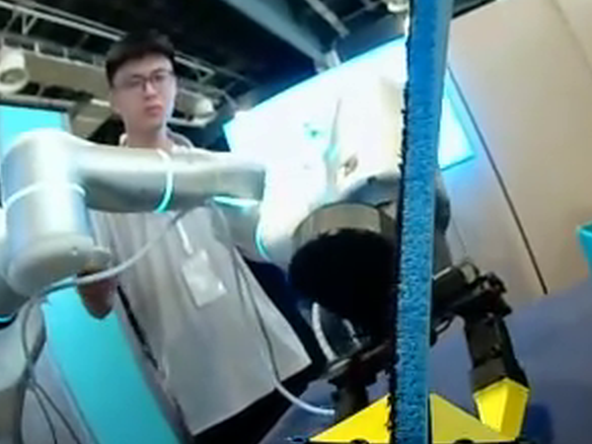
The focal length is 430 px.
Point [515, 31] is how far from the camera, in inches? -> 66.8 in
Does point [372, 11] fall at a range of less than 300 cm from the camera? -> no
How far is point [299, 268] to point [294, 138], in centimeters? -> 178.2 cm
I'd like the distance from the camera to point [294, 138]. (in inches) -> 77.9 in
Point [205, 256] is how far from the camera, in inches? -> 40.3 in
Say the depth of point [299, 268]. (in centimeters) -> 24.6 cm
